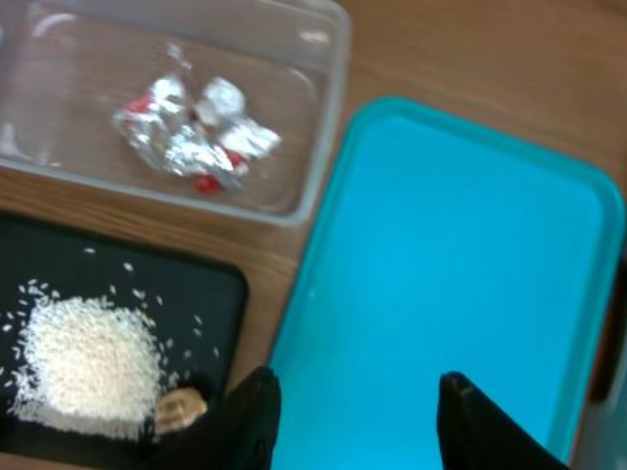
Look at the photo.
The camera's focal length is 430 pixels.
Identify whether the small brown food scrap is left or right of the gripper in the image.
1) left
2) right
1)
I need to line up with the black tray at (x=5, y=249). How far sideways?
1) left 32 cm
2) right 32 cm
1)
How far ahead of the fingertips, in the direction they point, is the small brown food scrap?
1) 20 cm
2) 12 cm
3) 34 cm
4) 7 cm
1)
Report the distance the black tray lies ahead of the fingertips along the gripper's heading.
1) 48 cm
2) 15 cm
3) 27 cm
3)
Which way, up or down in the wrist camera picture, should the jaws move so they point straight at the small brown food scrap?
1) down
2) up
1)
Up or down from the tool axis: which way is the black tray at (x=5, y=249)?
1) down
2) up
1)
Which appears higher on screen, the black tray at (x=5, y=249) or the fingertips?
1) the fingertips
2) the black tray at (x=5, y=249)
2)
